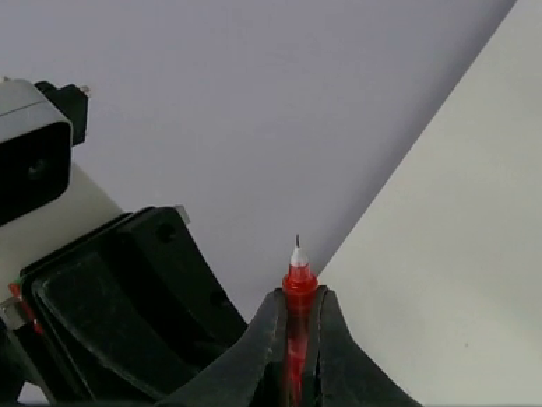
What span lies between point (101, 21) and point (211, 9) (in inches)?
4.23

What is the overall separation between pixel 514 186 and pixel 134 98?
0.387m

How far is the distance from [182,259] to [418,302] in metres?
0.338

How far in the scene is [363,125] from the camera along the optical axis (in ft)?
2.121

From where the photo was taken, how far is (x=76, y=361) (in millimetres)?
190

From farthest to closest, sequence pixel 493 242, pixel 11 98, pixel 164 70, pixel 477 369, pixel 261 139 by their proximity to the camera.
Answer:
1. pixel 261 139
2. pixel 164 70
3. pixel 493 242
4. pixel 477 369
5. pixel 11 98

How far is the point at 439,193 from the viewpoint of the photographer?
21.52 inches

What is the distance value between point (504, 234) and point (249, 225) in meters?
0.318

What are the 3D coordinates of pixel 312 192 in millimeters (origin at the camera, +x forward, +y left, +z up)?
(668, -51, 13)

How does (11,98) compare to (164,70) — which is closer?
(11,98)

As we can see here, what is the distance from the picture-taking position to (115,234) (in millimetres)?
208

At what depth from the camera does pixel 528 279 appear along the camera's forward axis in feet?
1.305

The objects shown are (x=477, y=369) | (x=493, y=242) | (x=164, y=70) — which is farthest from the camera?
(x=164, y=70)

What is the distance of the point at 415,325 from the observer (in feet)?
1.582

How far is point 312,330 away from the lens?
113mm

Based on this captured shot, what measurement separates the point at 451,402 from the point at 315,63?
0.378m

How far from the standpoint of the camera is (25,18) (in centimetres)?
54.7

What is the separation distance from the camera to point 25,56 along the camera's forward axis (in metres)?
0.559

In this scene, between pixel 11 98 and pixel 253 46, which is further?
pixel 253 46

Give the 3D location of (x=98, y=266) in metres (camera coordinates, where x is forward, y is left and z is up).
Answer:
(0.200, 0.060, -0.022)

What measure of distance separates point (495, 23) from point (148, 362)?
587mm

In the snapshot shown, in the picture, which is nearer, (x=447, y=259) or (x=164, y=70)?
(x=447, y=259)

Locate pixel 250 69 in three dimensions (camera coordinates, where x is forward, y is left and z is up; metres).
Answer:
(0.602, 0.020, 0.142)
